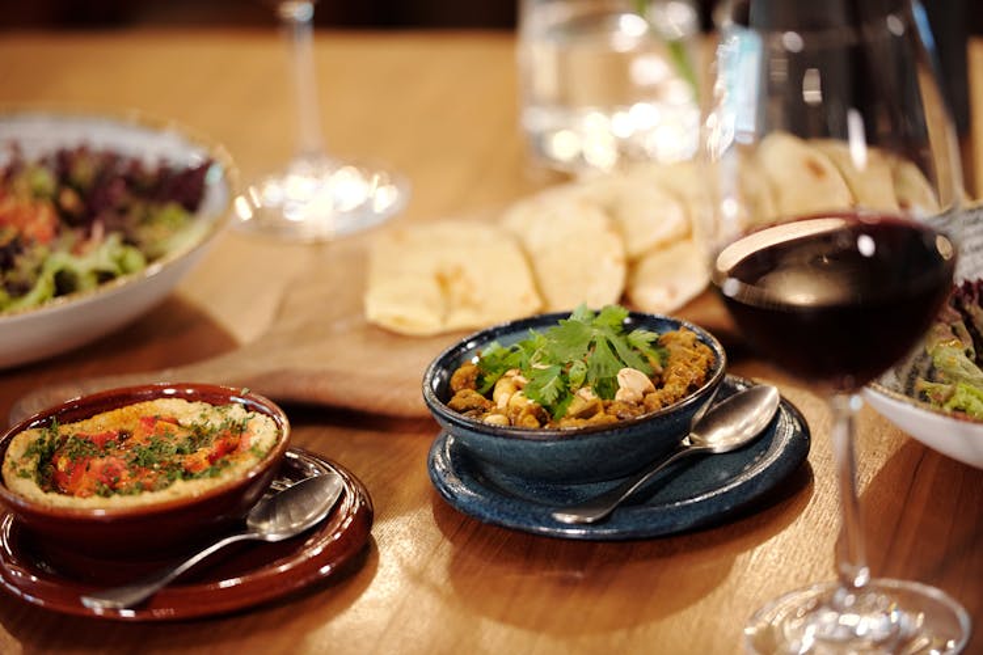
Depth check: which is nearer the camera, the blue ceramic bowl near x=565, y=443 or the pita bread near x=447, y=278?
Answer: The blue ceramic bowl sits closer.
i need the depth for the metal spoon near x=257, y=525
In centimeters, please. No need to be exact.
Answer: Depth: 83cm.
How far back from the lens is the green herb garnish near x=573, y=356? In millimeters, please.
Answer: Around 858mm.
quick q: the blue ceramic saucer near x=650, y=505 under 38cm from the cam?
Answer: no
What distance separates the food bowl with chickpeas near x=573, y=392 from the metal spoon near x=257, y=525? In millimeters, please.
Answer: Approximately 140mm.
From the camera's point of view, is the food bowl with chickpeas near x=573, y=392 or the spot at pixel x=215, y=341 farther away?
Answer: I think the spot at pixel x=215, y=341.
